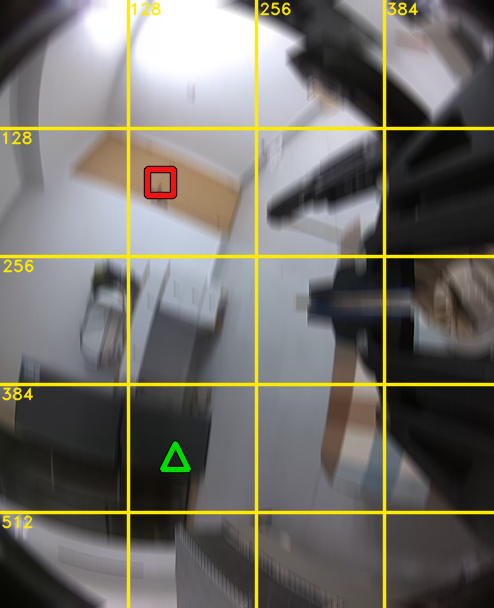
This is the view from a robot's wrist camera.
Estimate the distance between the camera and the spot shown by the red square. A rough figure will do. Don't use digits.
eight feet
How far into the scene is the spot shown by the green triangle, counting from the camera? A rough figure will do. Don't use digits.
four feet
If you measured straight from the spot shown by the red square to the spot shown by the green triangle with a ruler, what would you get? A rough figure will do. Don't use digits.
nine feet
